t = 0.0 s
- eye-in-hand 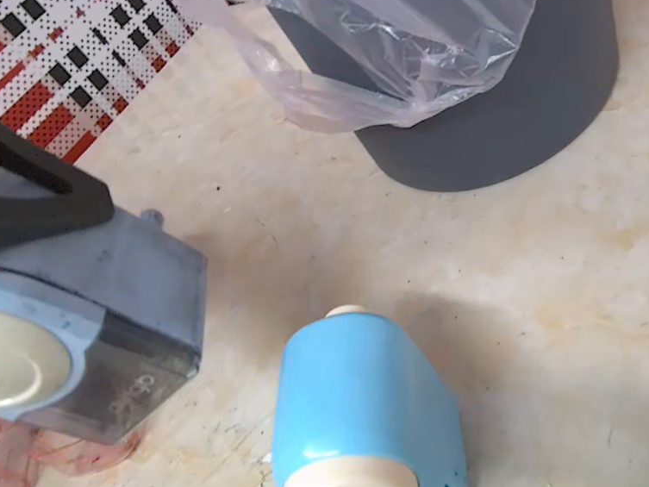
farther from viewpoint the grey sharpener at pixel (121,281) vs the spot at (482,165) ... The spot at (482,165).
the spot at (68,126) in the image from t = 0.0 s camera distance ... 78.3 cm.
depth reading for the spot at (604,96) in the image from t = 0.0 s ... 34.1 cm.
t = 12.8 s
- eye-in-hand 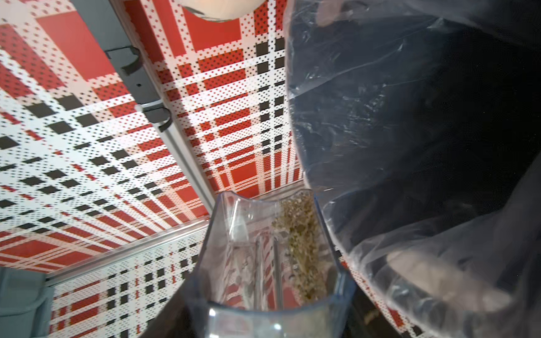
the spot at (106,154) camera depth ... 36.0 cm.
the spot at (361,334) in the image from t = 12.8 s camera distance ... 6.7 cm.
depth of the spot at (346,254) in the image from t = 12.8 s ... 20.2 cm.
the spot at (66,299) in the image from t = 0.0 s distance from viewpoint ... 19.6 cm.
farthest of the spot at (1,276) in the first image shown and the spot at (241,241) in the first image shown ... The spot at (241,241) in the first image shown.
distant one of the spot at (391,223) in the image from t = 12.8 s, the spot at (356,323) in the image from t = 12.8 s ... The spot at (391,223) in the image from t = 12.8 s.
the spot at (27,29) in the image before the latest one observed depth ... 73.5 cm.
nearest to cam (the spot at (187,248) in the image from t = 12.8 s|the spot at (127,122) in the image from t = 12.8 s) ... The spot at (127,122) in the image from t = 12.8 s.
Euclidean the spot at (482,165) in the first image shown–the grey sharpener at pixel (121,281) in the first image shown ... 22.0 cm.
